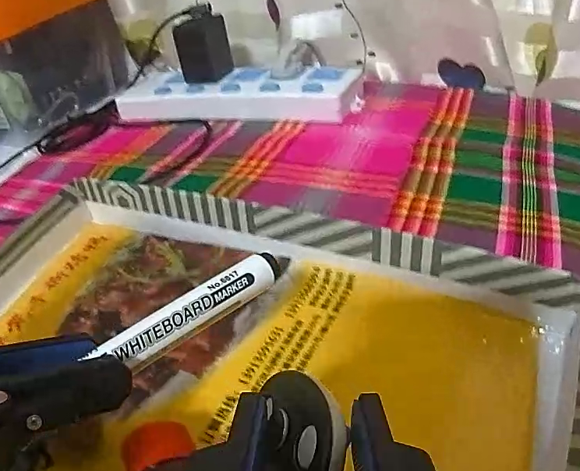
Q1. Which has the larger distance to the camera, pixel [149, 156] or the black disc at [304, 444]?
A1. pixel [149, 156]

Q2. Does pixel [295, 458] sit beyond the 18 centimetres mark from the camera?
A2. no

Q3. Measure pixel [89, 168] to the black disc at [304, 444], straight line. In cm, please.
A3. around 37.6 centimetres

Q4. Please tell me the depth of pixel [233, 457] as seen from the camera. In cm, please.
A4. around 8.8 centimetres

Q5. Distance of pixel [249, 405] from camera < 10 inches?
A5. yes

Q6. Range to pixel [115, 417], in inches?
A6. around 7.5 inches

